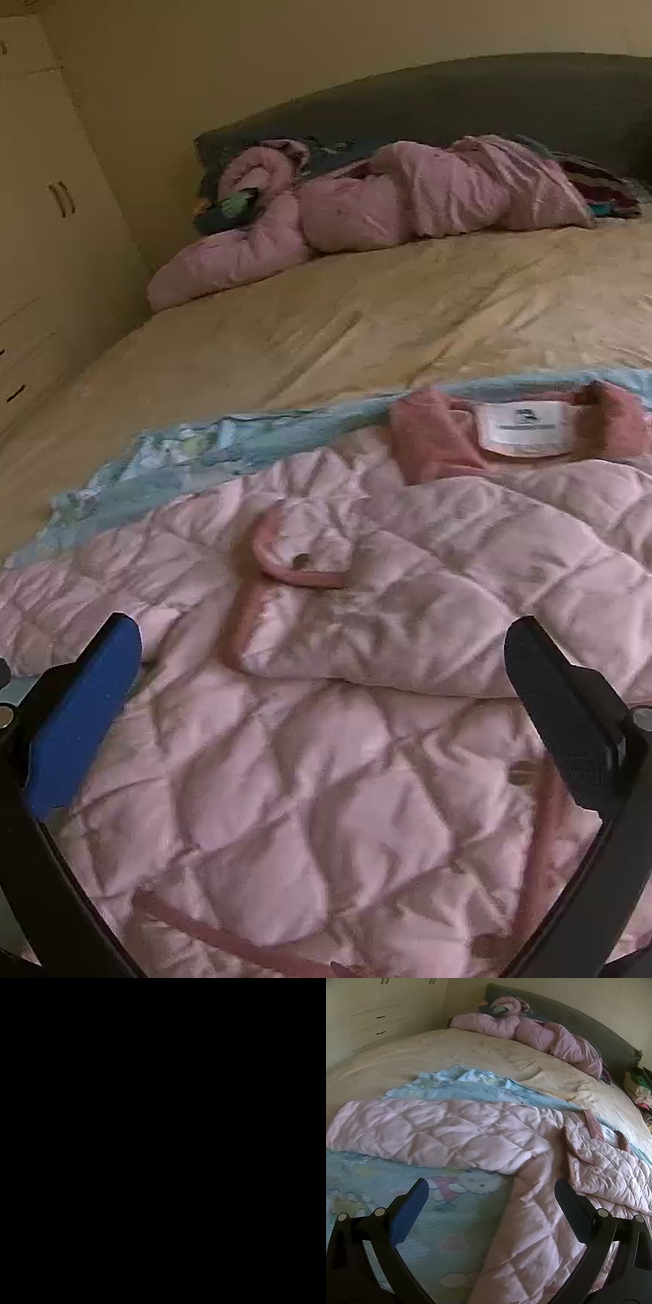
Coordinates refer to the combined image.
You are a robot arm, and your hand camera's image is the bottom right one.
range to the blue sheet seen at (441, 1228): 18 cm
depth of point (486, 1200): 22 cm
point (562, 1212) to point (486, 1200) straight line: 12 cm
farther of point (562, 1212) and point (547, 1013): point (547, 1013)
